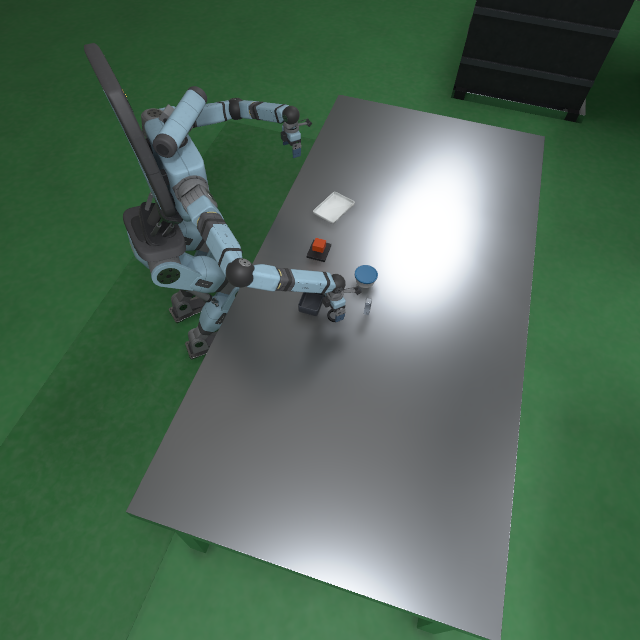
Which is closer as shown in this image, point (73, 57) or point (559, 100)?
point (559, 100)

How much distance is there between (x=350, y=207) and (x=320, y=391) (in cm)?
103.0

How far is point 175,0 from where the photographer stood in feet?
17.915

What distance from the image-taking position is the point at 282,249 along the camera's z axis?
7.775 ft

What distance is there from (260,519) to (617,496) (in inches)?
77.01

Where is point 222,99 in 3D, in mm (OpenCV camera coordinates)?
(-862, -1949, 4446)

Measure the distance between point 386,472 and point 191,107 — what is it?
1.573m

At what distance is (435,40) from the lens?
513.8 cm

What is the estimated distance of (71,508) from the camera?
2.460 m

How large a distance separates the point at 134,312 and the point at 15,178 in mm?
1671

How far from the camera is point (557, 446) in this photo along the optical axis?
8.924 ft

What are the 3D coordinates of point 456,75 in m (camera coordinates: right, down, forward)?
(1.297, -2.322, 4.778)

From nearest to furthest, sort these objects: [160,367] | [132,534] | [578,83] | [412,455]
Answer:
[412,455] → [132,534] → [160,367] → [578,83]

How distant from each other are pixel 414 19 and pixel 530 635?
5583 mm

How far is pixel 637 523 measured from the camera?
250.5 centimetres

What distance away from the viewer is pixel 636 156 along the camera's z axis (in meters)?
4.161

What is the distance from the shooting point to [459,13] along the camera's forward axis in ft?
17.986

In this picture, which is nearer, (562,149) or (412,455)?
(412,455)

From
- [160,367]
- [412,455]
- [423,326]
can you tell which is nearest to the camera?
[412,455]

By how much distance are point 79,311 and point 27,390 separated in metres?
0.563

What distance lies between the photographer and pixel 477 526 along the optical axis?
169.2cm

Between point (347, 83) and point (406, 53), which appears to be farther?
point (406, 53)

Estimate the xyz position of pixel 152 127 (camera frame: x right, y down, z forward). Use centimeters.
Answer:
(-70.0, -80.5, 210.3)
